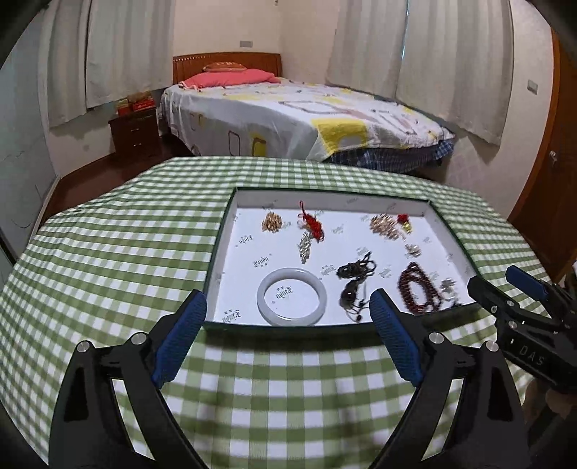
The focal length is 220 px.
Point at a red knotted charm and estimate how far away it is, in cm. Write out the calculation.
Pixel: (309, 220)
Endpoints: (301, 209), (323, 239)
Apparent size = sqrt((323 - 301)**2 + (239 - 209)**2) = 37 px
Physical size ~ 4.9 cm
Distance from the camera = focal length * physical size / apparent size = 220 * 4.9 / 37 = 29.1 cm
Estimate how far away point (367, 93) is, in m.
1.587
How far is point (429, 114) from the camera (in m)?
1.262
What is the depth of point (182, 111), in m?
1.238
